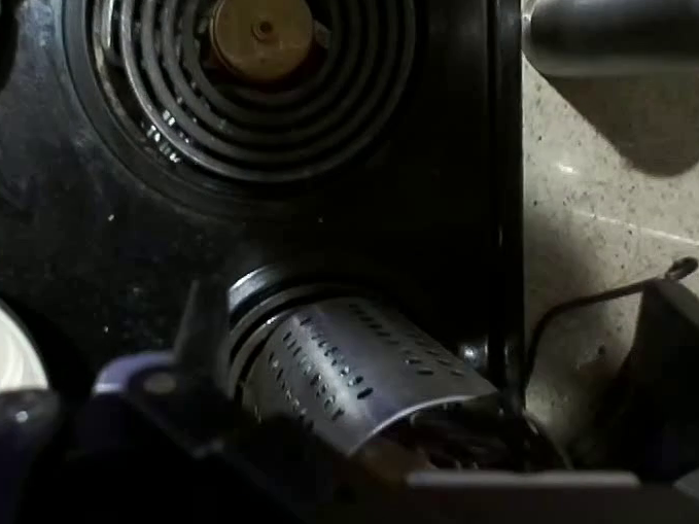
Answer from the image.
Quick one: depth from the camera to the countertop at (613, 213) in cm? 60.0 cm
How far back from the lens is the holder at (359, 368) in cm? 36.1 cm
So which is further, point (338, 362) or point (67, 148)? point (67, 148)
